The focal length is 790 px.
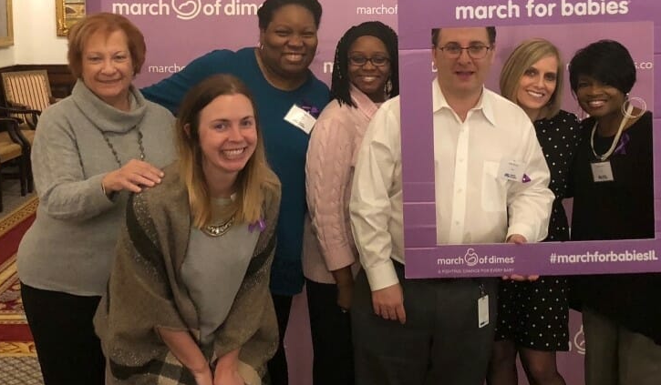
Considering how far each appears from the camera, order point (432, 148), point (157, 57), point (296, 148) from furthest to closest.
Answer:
1. point (157, 57)
2. point (296, 148)
3. point (432, 148)

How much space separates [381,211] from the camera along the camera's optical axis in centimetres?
222

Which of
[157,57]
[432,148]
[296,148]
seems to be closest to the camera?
[432,148]

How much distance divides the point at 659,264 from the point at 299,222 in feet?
3.65

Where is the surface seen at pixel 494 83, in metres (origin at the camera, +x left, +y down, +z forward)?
(-0.59, -0.39, 2.79)

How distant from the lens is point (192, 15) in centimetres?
304

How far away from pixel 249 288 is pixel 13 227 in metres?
5.45

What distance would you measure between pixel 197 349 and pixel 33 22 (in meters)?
8.93

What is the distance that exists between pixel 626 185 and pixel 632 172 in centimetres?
4

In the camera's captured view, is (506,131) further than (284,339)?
No

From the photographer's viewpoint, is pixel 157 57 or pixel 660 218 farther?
pixel 157 57

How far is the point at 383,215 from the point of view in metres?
2.23

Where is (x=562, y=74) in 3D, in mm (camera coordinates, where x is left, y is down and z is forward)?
(-722, -369, 2414)

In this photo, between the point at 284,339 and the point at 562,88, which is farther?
the point at 284,339

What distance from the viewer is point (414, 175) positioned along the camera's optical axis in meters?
2.16

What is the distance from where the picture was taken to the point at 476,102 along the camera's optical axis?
86.2 inches

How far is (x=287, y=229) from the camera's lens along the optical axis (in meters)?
2.59

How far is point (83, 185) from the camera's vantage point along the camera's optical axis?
2.18 m

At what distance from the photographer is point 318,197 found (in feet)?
7.89

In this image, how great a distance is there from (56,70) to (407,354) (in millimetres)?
8846

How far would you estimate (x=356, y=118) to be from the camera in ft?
7.86

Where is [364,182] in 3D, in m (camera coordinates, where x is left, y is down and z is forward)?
(-0.10, -0.03, 2.23)

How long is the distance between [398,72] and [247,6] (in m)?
1.09
